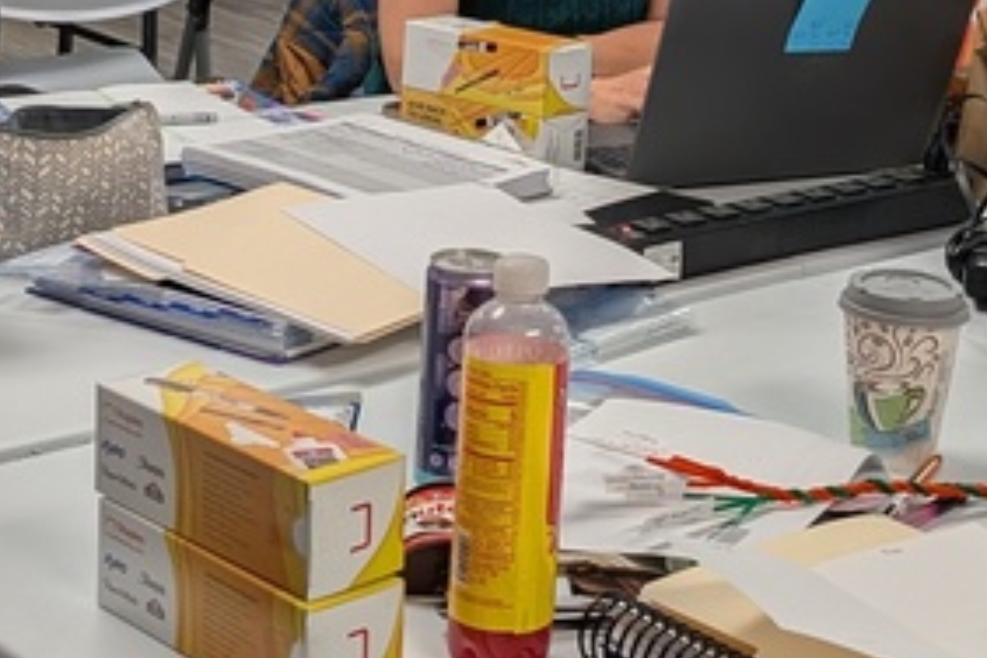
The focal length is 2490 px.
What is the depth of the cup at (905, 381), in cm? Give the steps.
Edges: (912, 268), (868, 460)
Physical size ≈ 14.1 cm
Size in the image = sqrt((912 - 868)^2 + (460 - 268)^2) = 197 px
Distance from the camera = focal length * physical size / size in the image = 2490 * 14.1 / 197 = 178.2 cm
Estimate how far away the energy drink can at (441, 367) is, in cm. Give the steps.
Edges: (464, 249), (428, 485)
Physical size ≈ 16.3 cm
Size in the image = sqrt((464 - 428)^2 + (485 - 249)^2) = 239 px
Distance from the camera = focal length * physical size / size in the image = 2490 * 16.3 / 239 = 169.8 cm
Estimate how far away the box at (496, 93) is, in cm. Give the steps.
Edges: (400, 71), (591, 108)
Physical size ≈ 19.7 cm
Size in the image = sqrt((591 - 400)^2 + (108 - 71)^2) = 195 px
Distance from the camera = focal length * physical size / size in the image = 2490 * 19.7 / 195 = 251.6 cm
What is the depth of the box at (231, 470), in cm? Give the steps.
Edges: (96, 406), (402, 553)
Physical size ≈ 19.0 cm
Size in the image = sqrt((402 - 96)^2 + (553 - 406)^2) = 339 px
Distance from the camera = focal length * physical size / size in the image = 2490 * 19.0 / 339 = 139.6 cm
